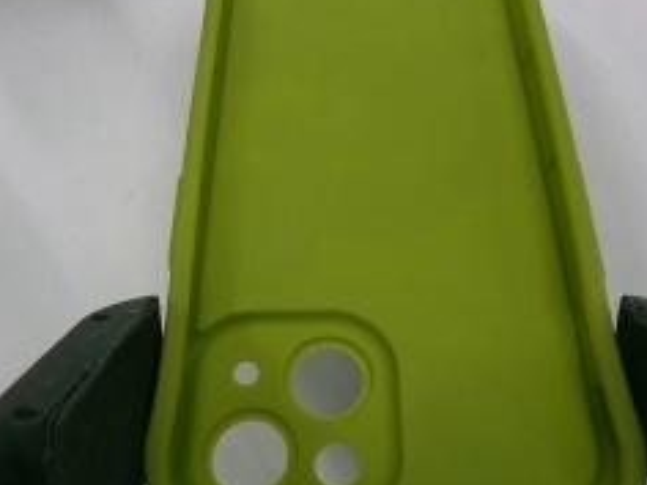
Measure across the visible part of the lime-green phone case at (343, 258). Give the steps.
Real size ≈ 6.6 cm
Opposite edges: (171, 258), (599, 258)
Size in the image = 599 − 171 = 428 px
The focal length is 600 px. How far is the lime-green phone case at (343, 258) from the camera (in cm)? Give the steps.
Depth = focal length × real size ÷ size in the image = 600 × 6.6 ÷ 428 = 9.3 cm
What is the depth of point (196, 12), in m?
0.200
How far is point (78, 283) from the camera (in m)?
0.164
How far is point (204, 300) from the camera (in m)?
0.094
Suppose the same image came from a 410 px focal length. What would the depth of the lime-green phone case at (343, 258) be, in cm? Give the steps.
Depth = focal length × real size ÷ size in the image = 410 × 6.6 ÷ 428 = 6.3 cm
